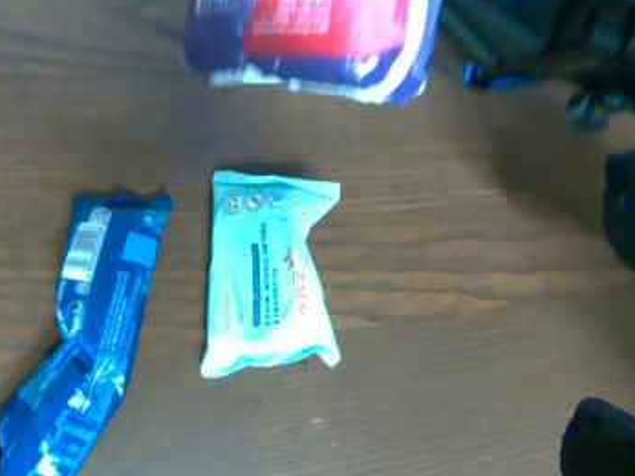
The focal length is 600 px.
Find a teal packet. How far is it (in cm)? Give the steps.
Location: (269, 328)
Edges: (270, 176), (270, 365)
Size in the image = 365 - 176 = 189 px
Real size ≈ 11.8 cm
Depth = focal length × real size / size in the image = 600 × 11.8 / 189 = 37.5 cm
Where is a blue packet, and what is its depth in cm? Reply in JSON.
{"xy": [55, 418], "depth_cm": 30.5}
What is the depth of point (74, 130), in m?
0.391
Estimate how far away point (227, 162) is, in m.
0.409
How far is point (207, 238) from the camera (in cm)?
38.8
